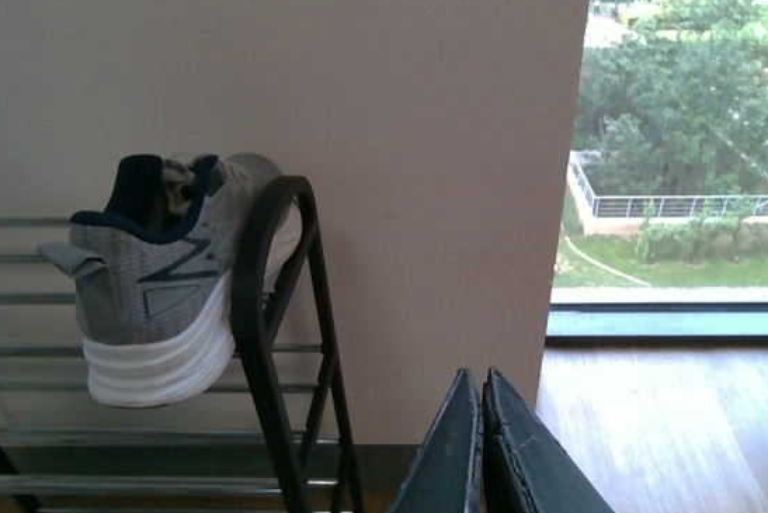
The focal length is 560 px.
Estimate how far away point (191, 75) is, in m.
0.478
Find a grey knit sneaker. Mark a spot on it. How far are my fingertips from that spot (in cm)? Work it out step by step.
Where the fingertips would meet: pixel (479, 385), depth: about 10.0 cm
Grey knit sneaker: pixel (149, 260), depth: about 29.3 cm
Forward = object depth - fingertip depth = 29.3 - 10.0 = 19.3 cm
Right of the fingertips: about -15.8 cm
Down from the fingertips: about -2.2 cm
Total distance = sqrt(forward^2 + right^2 + down^2) = sqrt(19.3^2 + (-15.8)^2 + (-2.2)^2) = 25.0 cm
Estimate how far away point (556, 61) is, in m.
0.475
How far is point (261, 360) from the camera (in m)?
0.368
